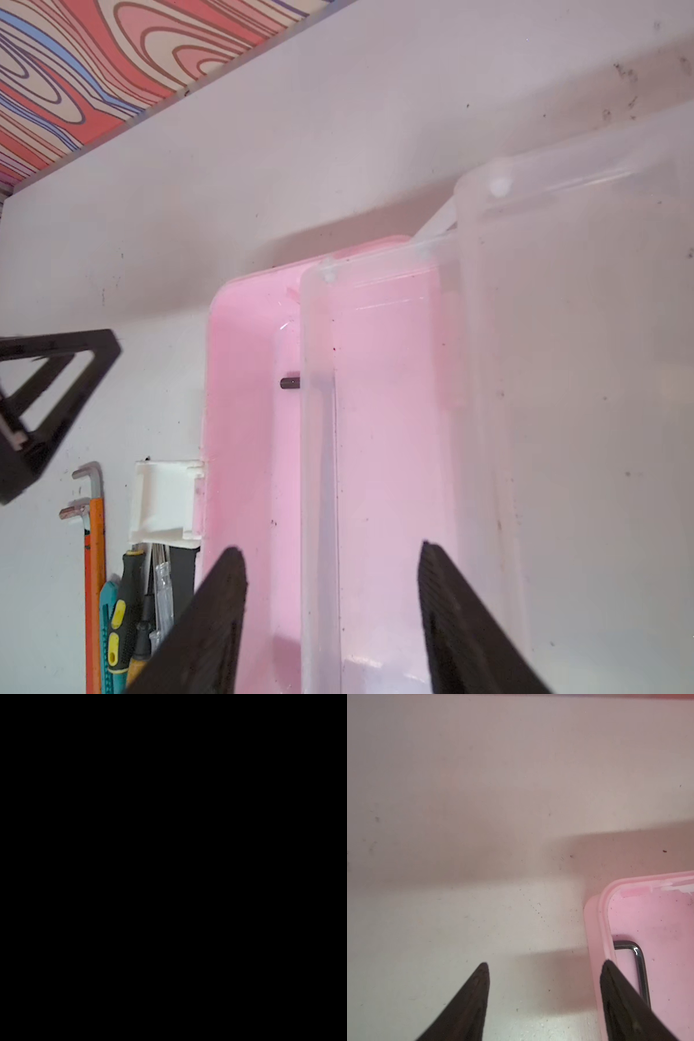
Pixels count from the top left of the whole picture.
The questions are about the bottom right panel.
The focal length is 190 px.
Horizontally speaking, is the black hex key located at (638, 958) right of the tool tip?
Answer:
Yes
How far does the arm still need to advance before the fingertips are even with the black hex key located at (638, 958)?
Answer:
8 cm
